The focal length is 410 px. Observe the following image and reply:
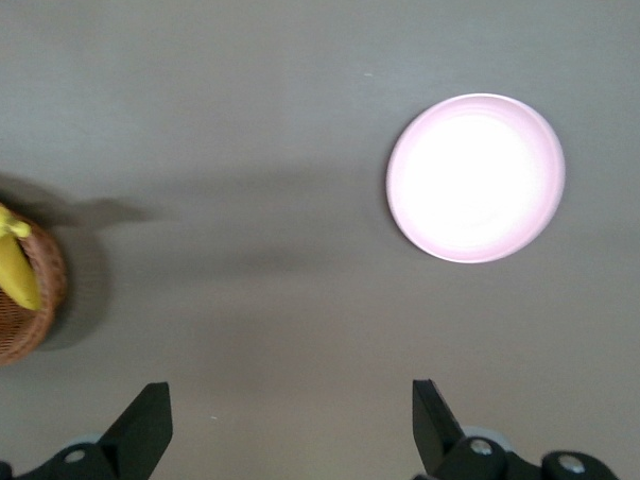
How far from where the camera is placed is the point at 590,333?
531 millimetres

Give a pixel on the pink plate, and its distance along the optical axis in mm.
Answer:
(476, 178), 487 mm

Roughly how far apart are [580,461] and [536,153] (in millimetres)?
446

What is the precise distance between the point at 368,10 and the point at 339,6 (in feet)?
0.111

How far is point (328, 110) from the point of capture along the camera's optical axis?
489mm

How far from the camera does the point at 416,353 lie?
558 mm

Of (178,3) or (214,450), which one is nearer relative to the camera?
(178,3)

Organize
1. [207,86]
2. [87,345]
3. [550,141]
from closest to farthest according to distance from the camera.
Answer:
[550,141]
[207,86]
[87,345]

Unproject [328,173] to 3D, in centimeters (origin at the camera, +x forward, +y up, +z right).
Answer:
(50.8, 8.2, 1.0)

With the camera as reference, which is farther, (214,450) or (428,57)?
(214,450)

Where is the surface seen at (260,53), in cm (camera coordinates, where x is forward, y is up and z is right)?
(47.9, 21.9, -7.0)

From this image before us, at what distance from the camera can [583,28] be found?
1.464ft

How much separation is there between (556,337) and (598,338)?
0.171ft

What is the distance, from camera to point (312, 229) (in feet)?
1.729

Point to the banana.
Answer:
(9, 262)

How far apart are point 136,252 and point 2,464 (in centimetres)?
48.7

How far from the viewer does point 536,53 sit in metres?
0.456

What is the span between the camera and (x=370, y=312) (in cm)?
54.9

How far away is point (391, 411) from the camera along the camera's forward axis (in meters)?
0.583
